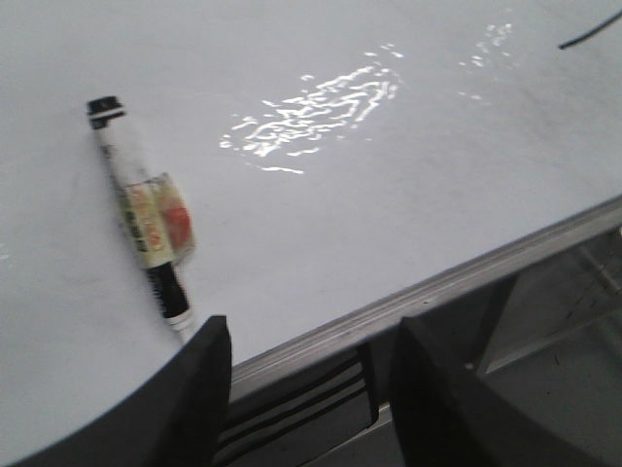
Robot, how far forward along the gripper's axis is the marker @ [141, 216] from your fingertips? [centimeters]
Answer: 10.8 centimeters.
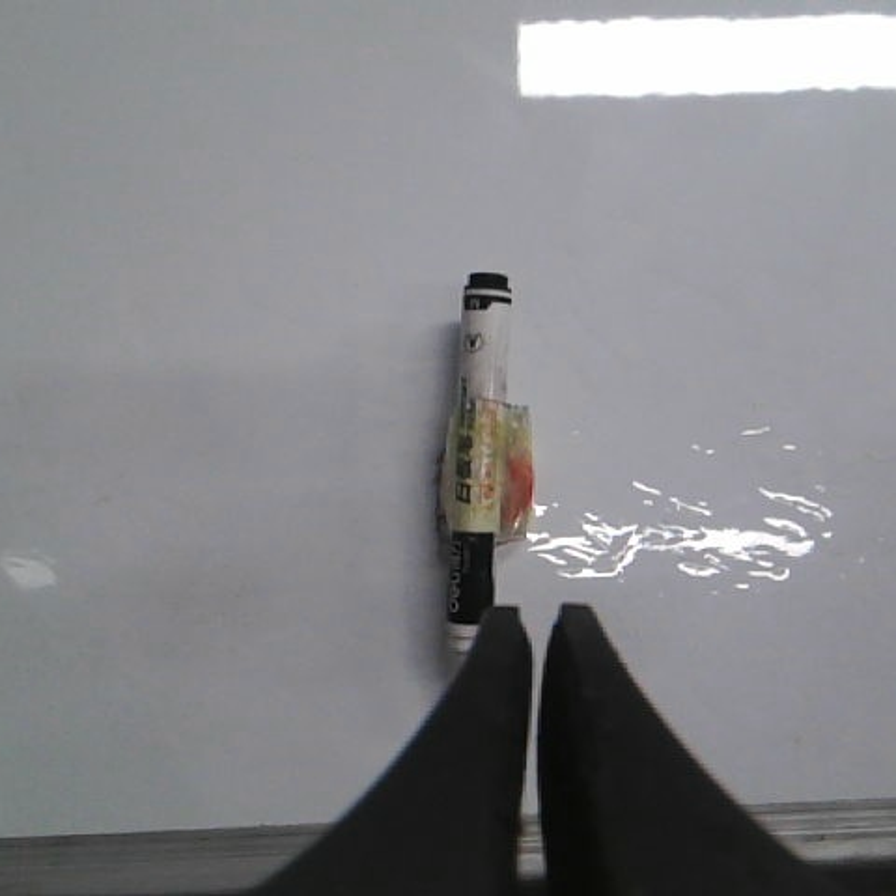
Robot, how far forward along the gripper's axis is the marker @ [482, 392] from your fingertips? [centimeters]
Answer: 16.3 centimeters.
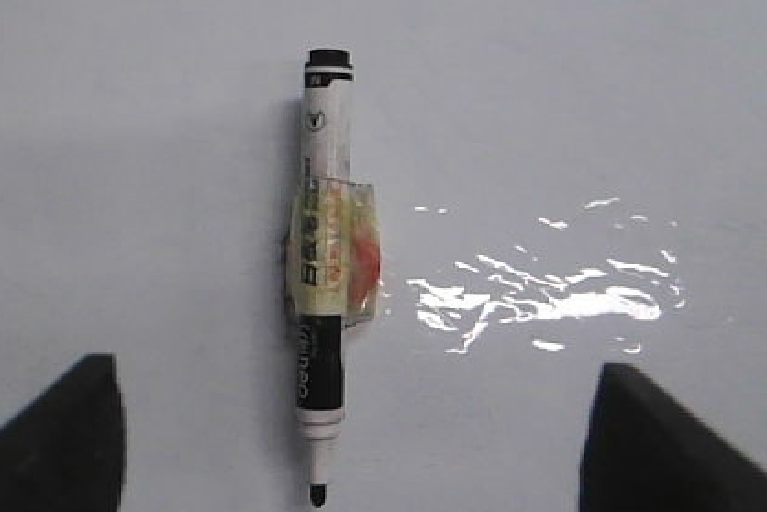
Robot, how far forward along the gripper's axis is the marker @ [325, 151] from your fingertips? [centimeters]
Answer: 15.5 centimeters.
